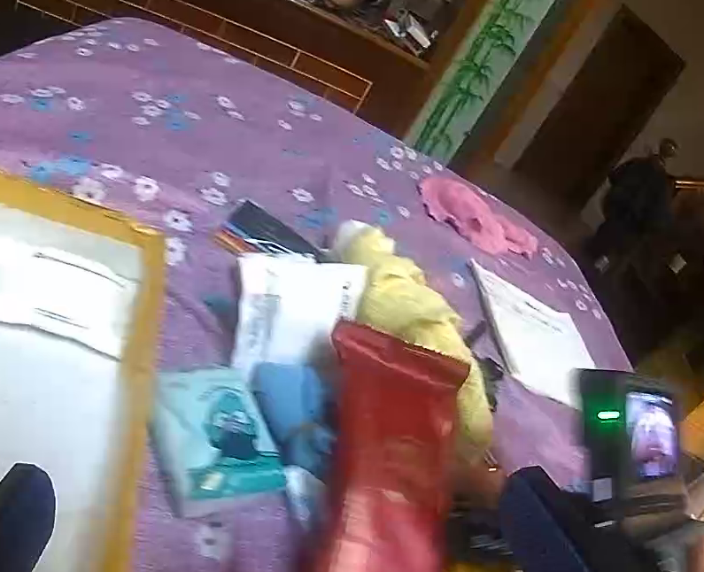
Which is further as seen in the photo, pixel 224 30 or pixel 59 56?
pixel 224 30

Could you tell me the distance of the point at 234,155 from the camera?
19.25 inches

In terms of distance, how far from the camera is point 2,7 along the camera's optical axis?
1071 millimetres

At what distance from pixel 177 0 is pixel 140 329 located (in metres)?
1.166

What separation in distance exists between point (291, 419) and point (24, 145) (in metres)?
0.247

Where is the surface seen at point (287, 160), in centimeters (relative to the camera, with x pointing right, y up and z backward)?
(-6.4, 12.8, -54.5)

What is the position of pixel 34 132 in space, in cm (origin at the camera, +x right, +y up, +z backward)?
(-22.7, 11.6, -33.8)

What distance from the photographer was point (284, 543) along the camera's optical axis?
0.215 metres

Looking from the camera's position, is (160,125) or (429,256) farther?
(429,256)

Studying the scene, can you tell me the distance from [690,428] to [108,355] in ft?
7.669

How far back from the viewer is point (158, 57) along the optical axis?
0.603m

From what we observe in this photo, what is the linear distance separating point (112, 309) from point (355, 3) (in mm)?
1244

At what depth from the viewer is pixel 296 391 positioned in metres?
0.264

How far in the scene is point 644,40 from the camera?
3784 millimetres

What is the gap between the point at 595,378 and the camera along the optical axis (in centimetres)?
25.3

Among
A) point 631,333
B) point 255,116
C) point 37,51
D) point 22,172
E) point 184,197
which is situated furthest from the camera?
point 631,333

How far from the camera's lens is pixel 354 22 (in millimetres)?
1244

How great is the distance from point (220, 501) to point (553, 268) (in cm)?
67.8

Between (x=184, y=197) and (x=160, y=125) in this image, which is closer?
(x=184, y=197)

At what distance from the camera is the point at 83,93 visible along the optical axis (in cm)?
43.0

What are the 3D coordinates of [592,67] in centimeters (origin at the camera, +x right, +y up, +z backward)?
(205.5, 180.8, -398.3)

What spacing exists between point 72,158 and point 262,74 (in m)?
0.489

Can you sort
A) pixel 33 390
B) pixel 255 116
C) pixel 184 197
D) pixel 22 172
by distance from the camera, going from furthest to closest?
pixel 255 116 → pixel 184 197 → pixel 22 172 → pixel 33 390
